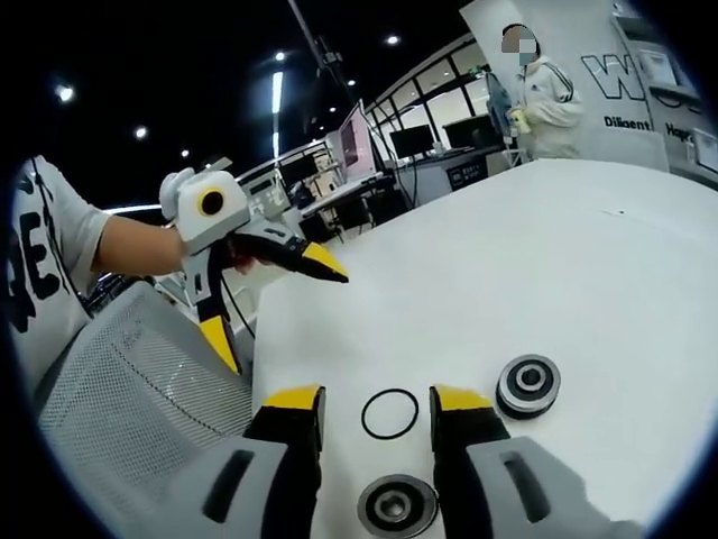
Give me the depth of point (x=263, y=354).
Somewhere near 10.9 inches.
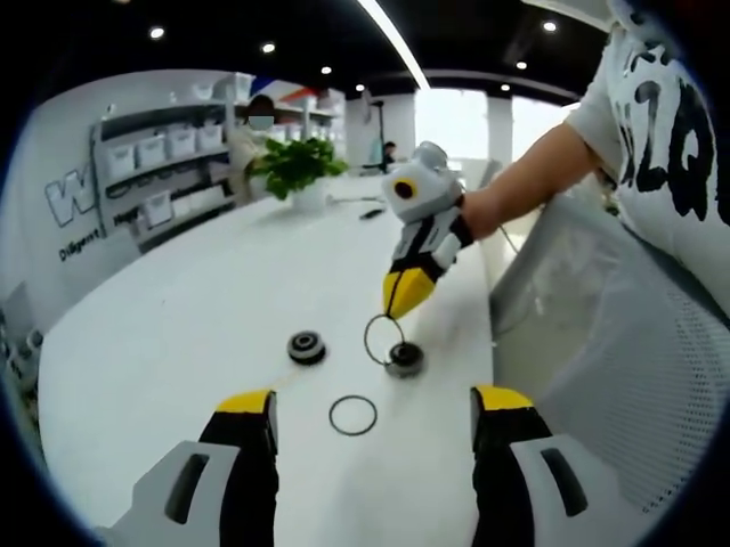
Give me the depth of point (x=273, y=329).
Somewhere near 12.0 inches.
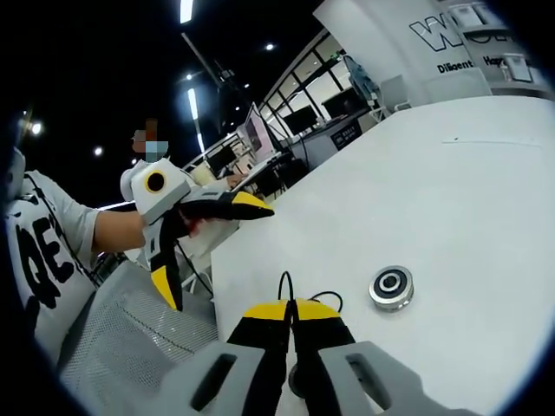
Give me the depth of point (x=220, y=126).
Somewhere near 35.6 inches.
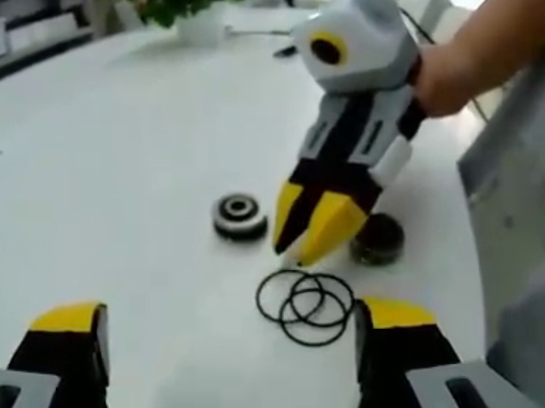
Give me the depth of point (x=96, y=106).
Somewhere near 17.4 inches.
